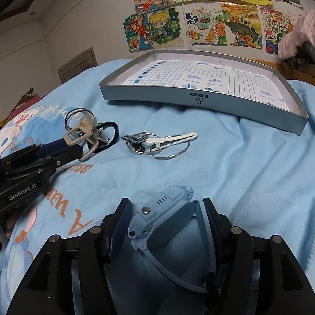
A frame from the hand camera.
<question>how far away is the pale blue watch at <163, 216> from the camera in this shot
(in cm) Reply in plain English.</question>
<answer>The pale blue watch at <163, 216> has a depth from the camera of 8.8 cm.</answer>
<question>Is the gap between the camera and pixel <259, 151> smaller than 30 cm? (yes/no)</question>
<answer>yes</answer>
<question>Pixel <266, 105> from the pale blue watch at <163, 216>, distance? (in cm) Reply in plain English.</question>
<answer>From pixel <266, 105> to the pale blue watch at <163, 216> it is 16.6 cm.</answer>
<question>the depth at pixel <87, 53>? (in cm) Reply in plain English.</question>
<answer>Along the camera's viewing axis, pixel <87, 53> is 120.4 cm out.</answer>
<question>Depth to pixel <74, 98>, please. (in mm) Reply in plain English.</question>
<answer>The camera sees pixel <74, 98> at a depth of 278 mm.</answer>
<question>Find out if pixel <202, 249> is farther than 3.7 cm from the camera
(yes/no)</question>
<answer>yes</answer>
